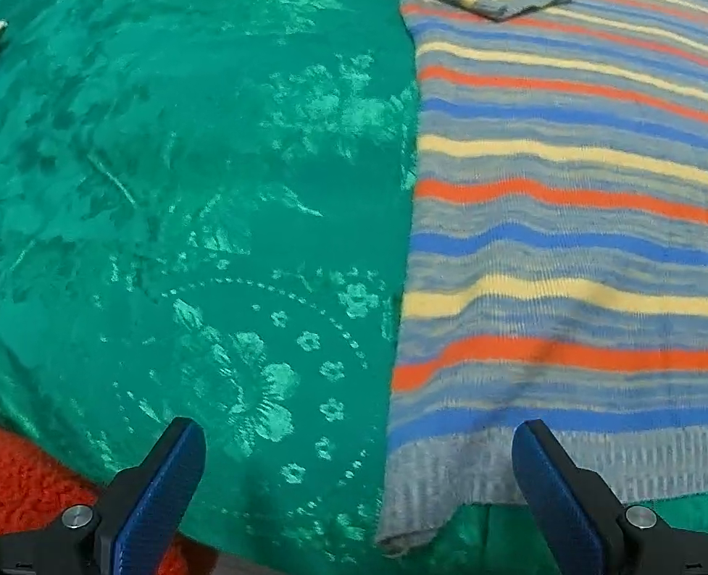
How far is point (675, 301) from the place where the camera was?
155 millimetres

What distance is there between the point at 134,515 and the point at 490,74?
252 millimetres

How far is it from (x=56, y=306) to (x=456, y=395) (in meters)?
0.189

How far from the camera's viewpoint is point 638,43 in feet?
0.764

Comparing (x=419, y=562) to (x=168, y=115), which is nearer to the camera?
(x=419, y=562)

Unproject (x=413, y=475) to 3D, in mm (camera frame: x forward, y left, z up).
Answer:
(135, -19, -61)

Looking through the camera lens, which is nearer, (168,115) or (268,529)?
(268,529)

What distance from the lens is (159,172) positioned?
0.226 m

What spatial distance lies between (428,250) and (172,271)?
0.114m

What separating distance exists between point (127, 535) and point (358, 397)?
0.104 meters

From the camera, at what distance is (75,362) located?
17.3 centimetres

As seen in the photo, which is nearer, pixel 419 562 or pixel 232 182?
pixel 419 562

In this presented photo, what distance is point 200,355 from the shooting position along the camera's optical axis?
173 millimetres

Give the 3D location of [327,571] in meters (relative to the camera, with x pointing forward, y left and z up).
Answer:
(0.152, 0.011, -0.112)

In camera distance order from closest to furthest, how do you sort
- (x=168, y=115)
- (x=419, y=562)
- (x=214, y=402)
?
(x=419, y=562), (x=214, y=402), (x=168, y=115)

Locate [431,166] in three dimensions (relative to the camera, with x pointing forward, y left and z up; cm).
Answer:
(19.8, -3.5, 5.6)

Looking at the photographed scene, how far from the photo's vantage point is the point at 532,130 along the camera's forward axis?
0.201 meters

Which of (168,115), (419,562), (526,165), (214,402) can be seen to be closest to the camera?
(419,562)

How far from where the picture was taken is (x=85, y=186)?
231 mm

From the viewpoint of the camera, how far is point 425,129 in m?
0.209

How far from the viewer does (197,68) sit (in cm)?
27.0

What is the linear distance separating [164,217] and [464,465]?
0.178m

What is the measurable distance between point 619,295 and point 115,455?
22.1 cm
